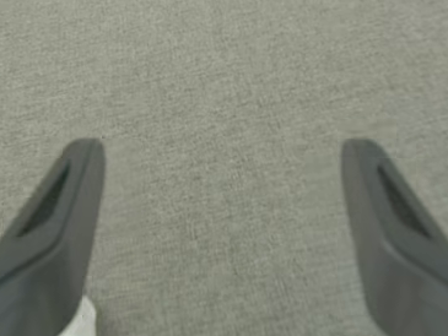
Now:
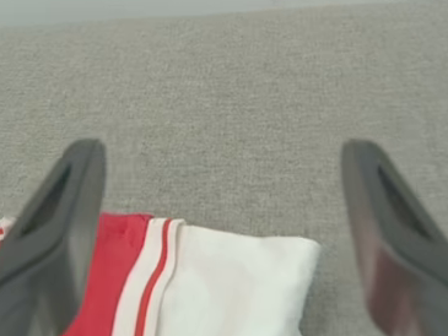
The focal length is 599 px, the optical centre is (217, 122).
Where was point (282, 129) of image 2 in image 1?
[58, 50]
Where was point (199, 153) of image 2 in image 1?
out of view
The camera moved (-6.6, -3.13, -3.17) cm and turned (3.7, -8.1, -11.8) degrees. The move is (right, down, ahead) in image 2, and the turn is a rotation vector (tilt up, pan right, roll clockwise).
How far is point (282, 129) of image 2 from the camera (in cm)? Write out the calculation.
Match in image 1: (58, 50)
Lens distortion: small
With the camera's turn undone = (58, 50) rotated by (-3.7, 8.1, 11.8) degrees = (160, 69)
Shift in x = 160 - 282 = -122 px
Pixels from centre = 160 - 217 = -57 px
Depth = (focal length * move right - pixels from centre * move ahead) / shift = (599 * (-6.6) - (-57) * (-3.17)) / (-122) = (-3953.4 - 180.69) / (-122) = -4134.09 / (-122) = 33.9 cm
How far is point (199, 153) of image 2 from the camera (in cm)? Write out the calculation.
Match in image 1: out of view, so can't triangulate
Depth by eye: about 32.5 cm
